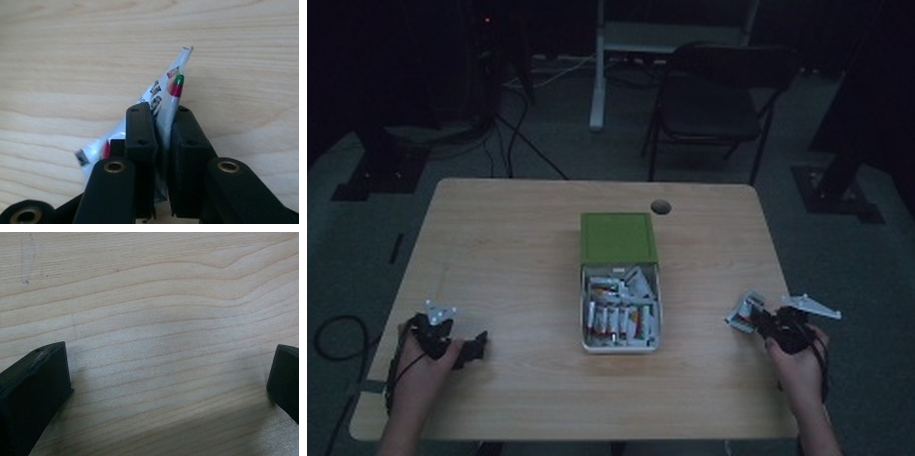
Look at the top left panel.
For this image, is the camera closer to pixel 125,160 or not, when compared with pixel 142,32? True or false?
true

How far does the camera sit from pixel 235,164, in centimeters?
roughly 7.4 cm

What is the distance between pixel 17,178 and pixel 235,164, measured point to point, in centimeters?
roughly 11.7 cm

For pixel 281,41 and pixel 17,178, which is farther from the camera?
pixel 281,41

